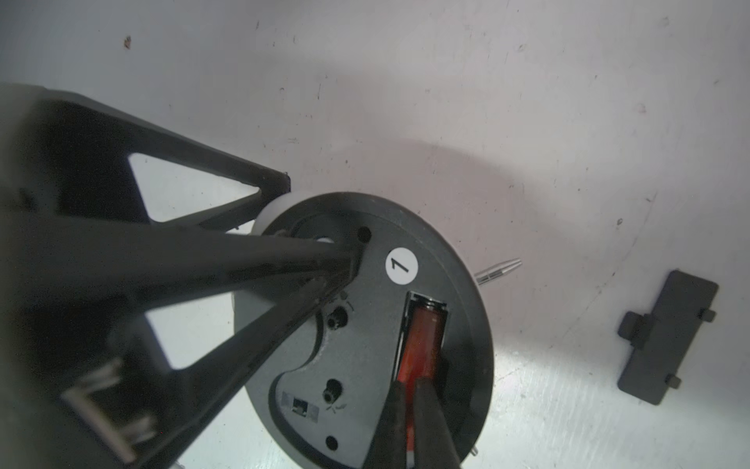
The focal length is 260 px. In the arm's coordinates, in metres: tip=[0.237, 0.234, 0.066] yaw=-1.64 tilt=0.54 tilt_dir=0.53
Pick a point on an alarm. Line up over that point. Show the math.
Alarm: at (365, 324)
Where the gripper would land: (425, 339)
Error right in the picture ~ -0.012 m
Error up in the picture ~ 0.021 m
Picture right, in the arm's axes = (cos(yaw), sin(yaw)) = (cos(-1.64), sin(-1.64)) = (-0.069, -0.998)
Picture up, in the arm's axes = (-sin(yaw), cos(yaw)) = (0.998, -0.069)
Move = error right * picture right + error up * picture up = -0.012 * (-0.069, -0.998) + 0.021 * (0.998, -0.069) = (0.022, 0.011) m
New position = tip + move = (0.237, 0.234) + (0.022, 0.011) = (0.259, 0.245) m
Distance to move = sqrt(0.022**2 + 0.011**2) = 0.025 m
Lined up already (within 0.02 m)? 0.025 >= 0.02, so no
